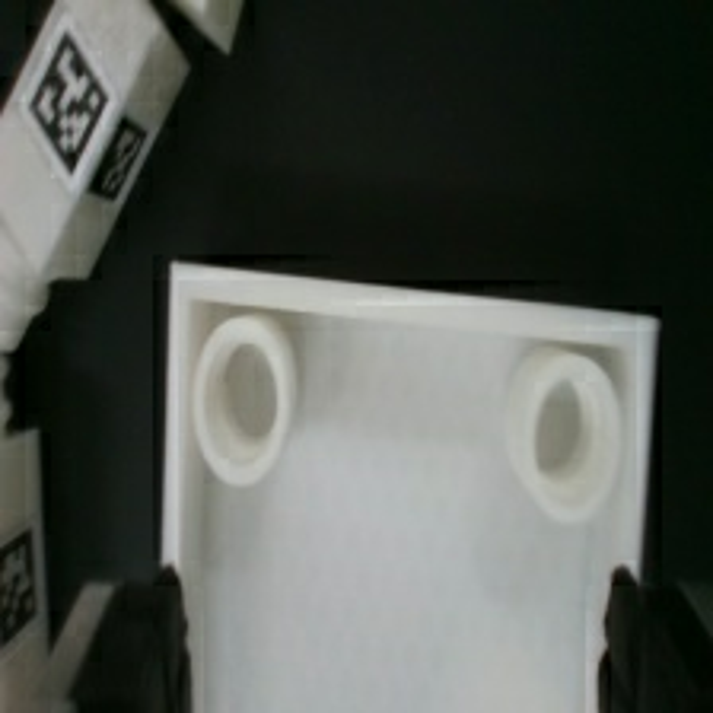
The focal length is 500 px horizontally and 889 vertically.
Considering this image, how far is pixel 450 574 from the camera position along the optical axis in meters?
0.201

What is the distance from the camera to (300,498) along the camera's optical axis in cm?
20.1

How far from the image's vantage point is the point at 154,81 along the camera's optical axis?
0.596 ft

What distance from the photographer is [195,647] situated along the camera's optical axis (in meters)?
0.199

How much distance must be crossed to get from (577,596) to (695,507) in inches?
2.02

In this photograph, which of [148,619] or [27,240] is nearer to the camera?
[148,619]

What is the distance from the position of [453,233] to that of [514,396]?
4.2 cm

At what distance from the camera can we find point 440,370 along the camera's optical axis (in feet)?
0.647

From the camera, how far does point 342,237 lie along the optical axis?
0.198 metres

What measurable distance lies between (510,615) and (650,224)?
10.2 cm

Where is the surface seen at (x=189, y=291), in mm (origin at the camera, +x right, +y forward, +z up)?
(-59, 173, 12)

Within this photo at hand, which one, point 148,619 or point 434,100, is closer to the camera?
point 148,619

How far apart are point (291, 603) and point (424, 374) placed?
0.245 feet

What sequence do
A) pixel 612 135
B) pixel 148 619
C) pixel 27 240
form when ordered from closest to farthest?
pixel 148 619 → pixel 27 240 → pixel 612 135

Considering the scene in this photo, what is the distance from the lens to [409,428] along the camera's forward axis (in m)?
0.199

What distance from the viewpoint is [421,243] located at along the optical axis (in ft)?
0.649

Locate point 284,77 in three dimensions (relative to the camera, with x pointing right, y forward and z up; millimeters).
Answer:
(-30, 196, 60)

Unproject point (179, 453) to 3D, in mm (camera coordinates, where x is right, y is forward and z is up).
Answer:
(-64, 176, -20)

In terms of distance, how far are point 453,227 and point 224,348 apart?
0.091m

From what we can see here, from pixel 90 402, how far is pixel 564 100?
0.653 feet

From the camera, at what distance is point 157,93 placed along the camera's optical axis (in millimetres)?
186

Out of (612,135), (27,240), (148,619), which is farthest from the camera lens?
(612,135)

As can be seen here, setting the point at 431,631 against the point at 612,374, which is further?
the point at 431,631
